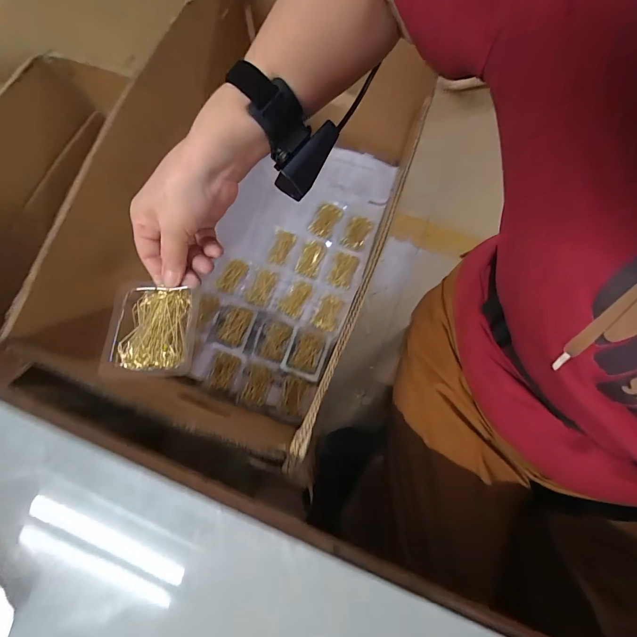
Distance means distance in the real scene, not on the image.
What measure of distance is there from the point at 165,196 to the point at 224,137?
0.06m

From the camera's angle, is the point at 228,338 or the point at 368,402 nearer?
the point at 228,338

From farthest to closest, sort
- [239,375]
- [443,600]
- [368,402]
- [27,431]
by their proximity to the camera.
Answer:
[368,402] → [239,375] → [27,431] → [443,600]

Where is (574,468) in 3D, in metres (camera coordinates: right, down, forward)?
(0.241, 0.141, 0.328)

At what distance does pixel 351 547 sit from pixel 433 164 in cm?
107.0

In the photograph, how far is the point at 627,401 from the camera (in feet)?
0.71

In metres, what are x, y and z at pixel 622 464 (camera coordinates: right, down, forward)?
(0.264, 0.127, 0.303)

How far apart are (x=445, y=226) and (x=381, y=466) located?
0.79 metres

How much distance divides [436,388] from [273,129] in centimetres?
32.1

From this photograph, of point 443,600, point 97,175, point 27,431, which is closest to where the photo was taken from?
point 443,600

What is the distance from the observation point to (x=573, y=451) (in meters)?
0.32

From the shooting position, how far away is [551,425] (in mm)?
323

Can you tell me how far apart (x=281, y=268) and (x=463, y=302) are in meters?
0.38

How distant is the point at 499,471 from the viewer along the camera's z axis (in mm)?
401

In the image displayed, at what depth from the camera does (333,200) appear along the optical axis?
2.436 ft

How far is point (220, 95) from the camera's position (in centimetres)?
27.0

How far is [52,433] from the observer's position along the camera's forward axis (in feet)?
0.87

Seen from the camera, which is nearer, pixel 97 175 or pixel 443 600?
pixel 443 600

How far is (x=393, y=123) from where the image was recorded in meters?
0.66

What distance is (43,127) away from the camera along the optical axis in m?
0.83

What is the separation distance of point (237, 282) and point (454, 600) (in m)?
0.59

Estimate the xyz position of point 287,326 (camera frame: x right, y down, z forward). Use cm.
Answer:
(-6.0, 1.5, 67.7)

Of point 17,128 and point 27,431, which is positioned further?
point 17,128
